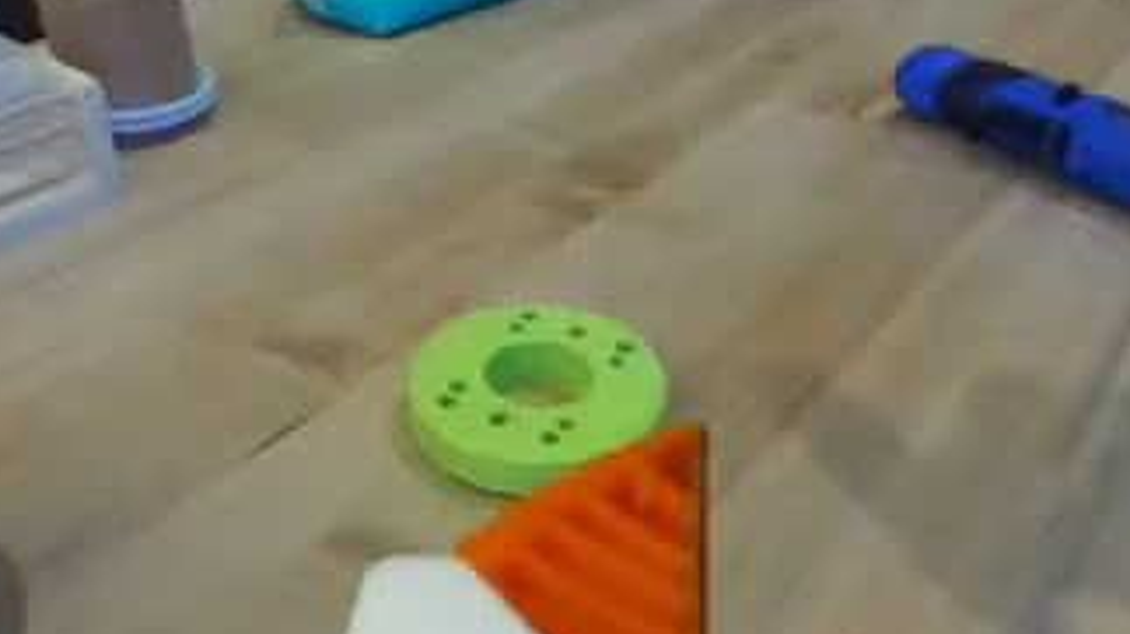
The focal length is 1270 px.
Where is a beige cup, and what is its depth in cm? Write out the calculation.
Pixel: (113, 22)
Edge pixels: (51, 41), (180, 9)
Size in the image = sqrt((180 - 51)**2 + (41 - 9)**2) = 133 px
True size ~ 5.5 cm
Distance from the camera = focal length * true size / size in the image = 1270 * 5.5 / 133 = 52.5 cm
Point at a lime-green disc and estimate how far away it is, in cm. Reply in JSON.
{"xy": [533, 383], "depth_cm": 45.5}
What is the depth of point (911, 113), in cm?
68.0
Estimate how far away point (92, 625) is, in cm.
35.6
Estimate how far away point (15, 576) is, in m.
0.367
